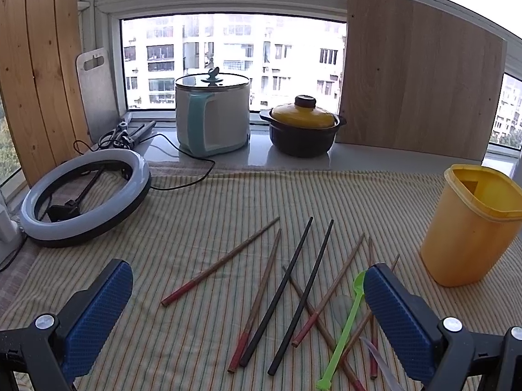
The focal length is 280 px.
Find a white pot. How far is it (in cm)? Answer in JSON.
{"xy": [213, 115], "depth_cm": 53.8}
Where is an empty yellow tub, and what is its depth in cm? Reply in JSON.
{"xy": [473, 224], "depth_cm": 24.0}
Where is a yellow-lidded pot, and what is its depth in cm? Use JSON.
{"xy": [305, 122], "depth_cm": 56.8}
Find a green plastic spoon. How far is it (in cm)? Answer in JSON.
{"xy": [345, 330], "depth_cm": 25.6}
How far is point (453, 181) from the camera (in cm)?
27.4
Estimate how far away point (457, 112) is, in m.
0.615
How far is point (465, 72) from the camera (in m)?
0.556
